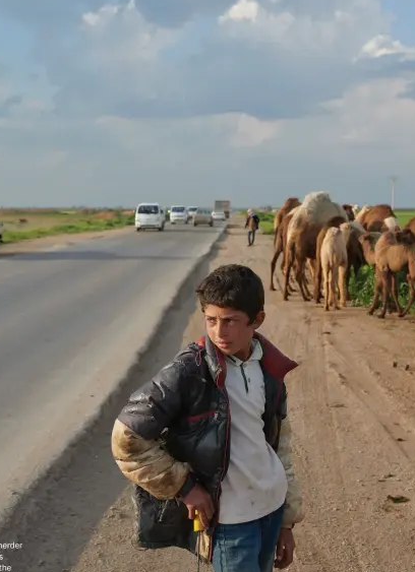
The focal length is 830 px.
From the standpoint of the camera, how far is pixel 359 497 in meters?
5.75

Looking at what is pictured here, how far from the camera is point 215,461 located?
2907 mm

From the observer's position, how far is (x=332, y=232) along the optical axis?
15.9 meters

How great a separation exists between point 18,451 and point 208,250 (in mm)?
26774

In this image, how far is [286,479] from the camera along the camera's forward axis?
3.21m

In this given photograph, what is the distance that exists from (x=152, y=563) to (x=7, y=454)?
2.17 meters

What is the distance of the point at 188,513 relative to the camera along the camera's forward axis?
9.73 feet

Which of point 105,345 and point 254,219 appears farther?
point 254,219

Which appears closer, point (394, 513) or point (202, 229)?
point (394, 513)

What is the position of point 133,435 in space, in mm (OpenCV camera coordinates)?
(-250, 506, 2831)

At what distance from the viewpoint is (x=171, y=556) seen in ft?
16.1

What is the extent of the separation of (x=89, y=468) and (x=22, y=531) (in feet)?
4.35

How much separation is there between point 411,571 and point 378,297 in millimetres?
10627

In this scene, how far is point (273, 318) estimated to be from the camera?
577 inches

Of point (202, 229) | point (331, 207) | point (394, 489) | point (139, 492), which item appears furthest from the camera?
point (202, 229)

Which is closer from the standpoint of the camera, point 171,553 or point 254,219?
point 171,553

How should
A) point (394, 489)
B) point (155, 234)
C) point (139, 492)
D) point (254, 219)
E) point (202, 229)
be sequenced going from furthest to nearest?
1. point (202, 229)
2. point (155, 234)
3. point (254, 219)
4. point (394, 489)
5. point (139, 492)

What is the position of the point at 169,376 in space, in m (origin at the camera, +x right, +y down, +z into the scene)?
(-0.13, 0.31, 2.88)

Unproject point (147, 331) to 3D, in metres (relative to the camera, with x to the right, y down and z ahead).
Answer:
(-0.89, 0.69, 12.49)

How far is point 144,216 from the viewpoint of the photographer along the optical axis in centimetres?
5554

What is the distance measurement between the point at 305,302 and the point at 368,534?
40.3 feet

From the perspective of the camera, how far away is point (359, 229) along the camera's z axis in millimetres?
17318

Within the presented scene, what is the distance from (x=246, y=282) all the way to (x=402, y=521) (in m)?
2.92
